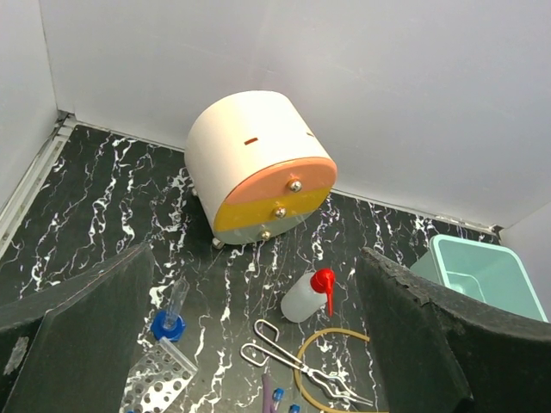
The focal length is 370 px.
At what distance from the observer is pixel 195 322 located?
0.627 meters

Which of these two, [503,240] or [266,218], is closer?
[266,218]

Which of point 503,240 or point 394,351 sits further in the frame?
point 503,240

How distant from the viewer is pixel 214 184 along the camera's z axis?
59.5cm

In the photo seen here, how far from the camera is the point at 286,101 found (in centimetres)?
68.0

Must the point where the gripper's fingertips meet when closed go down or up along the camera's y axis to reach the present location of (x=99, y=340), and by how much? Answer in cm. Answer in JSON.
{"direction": "down", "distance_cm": 1.7}

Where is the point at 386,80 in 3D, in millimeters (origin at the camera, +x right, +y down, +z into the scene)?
(212, -242, 726)

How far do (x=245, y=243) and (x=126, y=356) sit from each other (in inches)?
23.77

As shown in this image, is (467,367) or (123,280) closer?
(467,367)

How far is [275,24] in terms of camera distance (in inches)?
25.59

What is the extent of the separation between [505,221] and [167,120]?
36.42 inches

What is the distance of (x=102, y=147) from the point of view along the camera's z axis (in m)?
0.769

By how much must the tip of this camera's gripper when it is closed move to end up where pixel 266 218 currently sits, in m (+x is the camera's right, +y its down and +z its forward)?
(-0.007, 0.002, 0.514)

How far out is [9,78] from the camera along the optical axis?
580mm

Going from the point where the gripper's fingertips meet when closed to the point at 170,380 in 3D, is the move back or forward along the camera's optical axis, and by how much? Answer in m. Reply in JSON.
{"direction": "forward", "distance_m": 0.409}

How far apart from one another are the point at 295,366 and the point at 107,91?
65.0 cm

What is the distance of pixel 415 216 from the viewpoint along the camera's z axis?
0.973 m

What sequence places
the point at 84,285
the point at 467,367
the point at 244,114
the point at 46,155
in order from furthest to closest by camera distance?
the point at 46,155
the point at 244,114
the point at 84,285
the point at 467,367

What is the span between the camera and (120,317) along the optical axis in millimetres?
113

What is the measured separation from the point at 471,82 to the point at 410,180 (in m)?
0.269

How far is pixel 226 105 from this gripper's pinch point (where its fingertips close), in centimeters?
51.3

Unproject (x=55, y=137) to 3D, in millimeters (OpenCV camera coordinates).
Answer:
(-459, -144, 751)

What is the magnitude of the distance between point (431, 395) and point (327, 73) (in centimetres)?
70.1

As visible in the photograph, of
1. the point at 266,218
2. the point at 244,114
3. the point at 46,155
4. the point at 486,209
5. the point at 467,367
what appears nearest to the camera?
the point at 467,367

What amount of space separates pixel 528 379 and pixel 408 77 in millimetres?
748

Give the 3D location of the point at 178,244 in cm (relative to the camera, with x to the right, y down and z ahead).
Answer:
(-18.5, 7.3, 70.1)

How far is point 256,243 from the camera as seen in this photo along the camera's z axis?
0.763 meters
